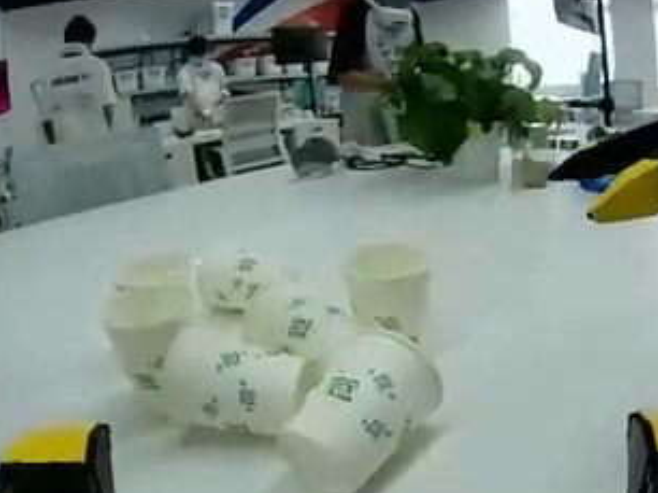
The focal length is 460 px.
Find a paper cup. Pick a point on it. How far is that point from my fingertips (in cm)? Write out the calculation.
Where the fingertips would meet: at (359, 385), depth ≈ 12.4 cm
Paper cup: at (388, 276), depth ≈ 33.3 cm
Forward = object depth − fingertip depth = 33.3 − 12.4 = 20.9 cm
Right of the fingertips ≈ 1.7 cm
Down from the fingertips ≈ -0.2 cm
Total distance = √(forward² + right² + down²) = √(20.9² + 1.7² + (-0.2)²) = 21.0 cm
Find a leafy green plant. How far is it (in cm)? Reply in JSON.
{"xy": [446, 95], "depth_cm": 82.8}
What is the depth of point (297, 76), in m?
5.543
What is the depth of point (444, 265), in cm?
53.8
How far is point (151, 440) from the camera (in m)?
0.264
